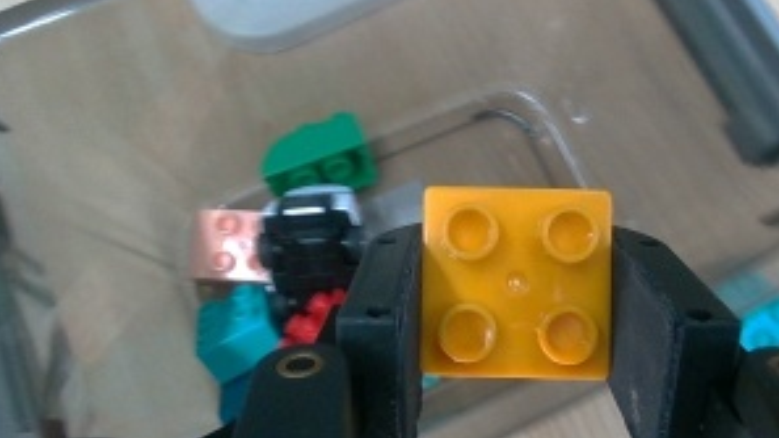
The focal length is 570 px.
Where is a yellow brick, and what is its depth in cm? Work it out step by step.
Pixel: (515, 255)
Opposite edges: (514, 375), (518, 189)
Span in the image = sqrt((518 - 514)^2 + (375 - 189)^2) = 186 px
Real span ≈ 3.4 cm
Depth = focal length * real span / span in the image = 570 * 3.4 / 186 = 10.4 cm
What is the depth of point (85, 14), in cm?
16.5
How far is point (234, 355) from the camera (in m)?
0.231
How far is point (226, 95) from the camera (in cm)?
29.8
